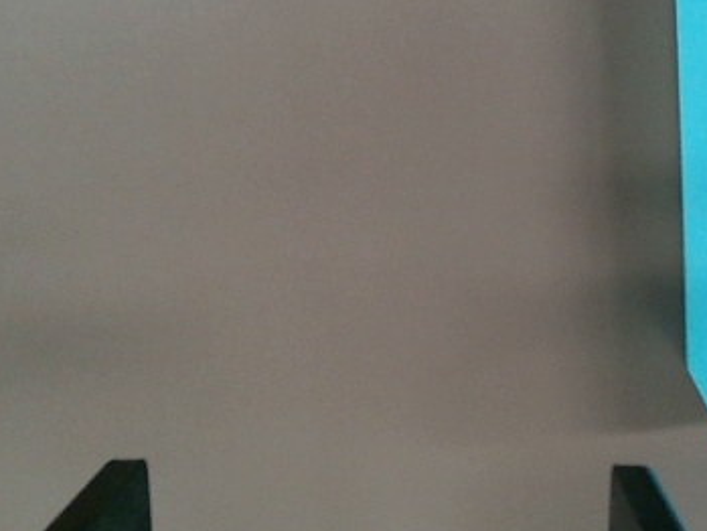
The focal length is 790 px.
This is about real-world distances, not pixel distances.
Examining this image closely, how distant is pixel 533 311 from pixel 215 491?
0.884 feet

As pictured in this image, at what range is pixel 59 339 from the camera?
22.61 inches

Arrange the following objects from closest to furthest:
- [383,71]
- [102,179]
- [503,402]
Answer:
[383,71] → [102,179] → [503,402]

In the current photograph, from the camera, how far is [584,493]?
59.0 cm

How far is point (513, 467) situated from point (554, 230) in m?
0.184

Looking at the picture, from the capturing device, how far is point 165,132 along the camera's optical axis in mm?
522

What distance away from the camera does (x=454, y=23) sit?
48.6 centimetres

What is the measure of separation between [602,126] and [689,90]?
0.200 ft

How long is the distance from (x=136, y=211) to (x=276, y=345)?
132 millimetres

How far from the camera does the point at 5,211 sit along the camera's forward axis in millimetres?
546

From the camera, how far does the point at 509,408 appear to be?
0.571 meters

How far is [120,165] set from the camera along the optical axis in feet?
1.741

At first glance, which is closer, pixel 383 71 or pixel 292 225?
pixel 383 71

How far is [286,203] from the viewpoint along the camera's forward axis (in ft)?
1.746

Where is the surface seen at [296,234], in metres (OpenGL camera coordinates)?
(-0.037, 0.022, -0.539)

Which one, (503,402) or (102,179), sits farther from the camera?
(503,402)

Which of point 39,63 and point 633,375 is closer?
point 39,63

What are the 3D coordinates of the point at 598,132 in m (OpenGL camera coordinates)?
(0.163, 0.088, -0.504)

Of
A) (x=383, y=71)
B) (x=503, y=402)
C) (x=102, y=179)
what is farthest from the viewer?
(x=503, y=402)

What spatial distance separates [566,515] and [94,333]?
370 mm

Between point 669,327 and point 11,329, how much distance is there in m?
0.461

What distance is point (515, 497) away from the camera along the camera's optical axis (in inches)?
23.41

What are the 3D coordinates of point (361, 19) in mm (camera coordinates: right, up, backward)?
(5, 157, -490)
